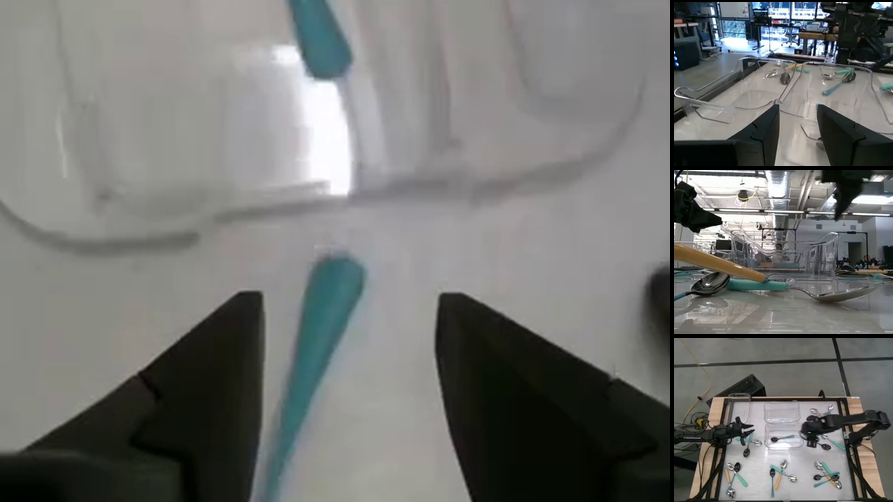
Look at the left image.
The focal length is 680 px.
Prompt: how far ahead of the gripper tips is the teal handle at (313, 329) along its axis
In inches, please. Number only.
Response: 5.6

